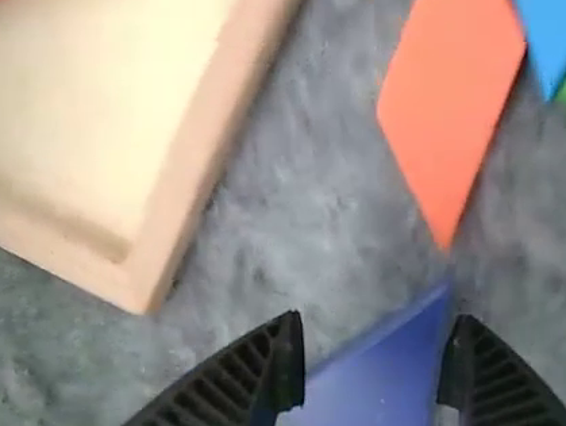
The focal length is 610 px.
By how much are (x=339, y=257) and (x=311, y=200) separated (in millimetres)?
15

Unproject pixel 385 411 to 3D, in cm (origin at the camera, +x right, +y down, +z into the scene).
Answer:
(2.3, 4.5, 13.3)

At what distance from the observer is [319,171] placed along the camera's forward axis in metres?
0.144

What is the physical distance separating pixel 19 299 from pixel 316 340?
0.079 meters

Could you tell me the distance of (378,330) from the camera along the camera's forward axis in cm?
13.7

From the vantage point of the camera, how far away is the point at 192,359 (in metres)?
0.155

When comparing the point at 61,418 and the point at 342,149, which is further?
the point at 61,418

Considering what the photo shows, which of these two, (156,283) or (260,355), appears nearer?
(260,355)

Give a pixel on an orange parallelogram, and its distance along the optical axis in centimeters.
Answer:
(450, 104), 12.6 centimeters

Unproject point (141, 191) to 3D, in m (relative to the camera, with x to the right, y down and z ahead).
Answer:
(-0.034, -0.005, 0.154)

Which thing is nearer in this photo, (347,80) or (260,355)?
(260,355)

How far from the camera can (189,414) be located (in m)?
0.095

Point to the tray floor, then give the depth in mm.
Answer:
[79, 81], 156 mm

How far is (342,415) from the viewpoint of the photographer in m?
0.136

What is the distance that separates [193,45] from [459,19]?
0.062m

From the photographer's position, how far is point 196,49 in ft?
0.485

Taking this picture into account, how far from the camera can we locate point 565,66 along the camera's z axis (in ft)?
0.395

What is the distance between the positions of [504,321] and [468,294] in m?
0.010

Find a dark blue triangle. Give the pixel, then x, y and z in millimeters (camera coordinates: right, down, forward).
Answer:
(380, 410), at (22, 44, 134)

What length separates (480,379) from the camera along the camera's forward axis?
102 mm
